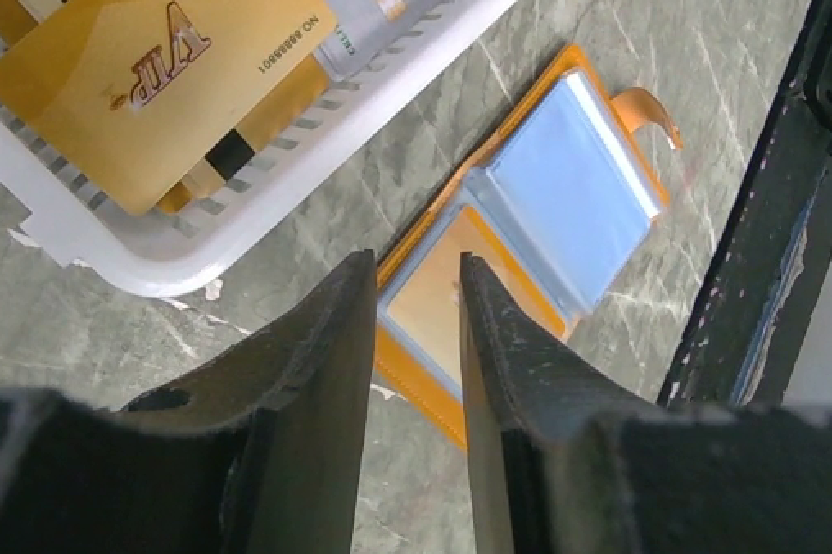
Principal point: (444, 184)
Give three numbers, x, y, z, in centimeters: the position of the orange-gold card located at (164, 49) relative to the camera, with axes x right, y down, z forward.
[-7.8, -3.7, 19.5]
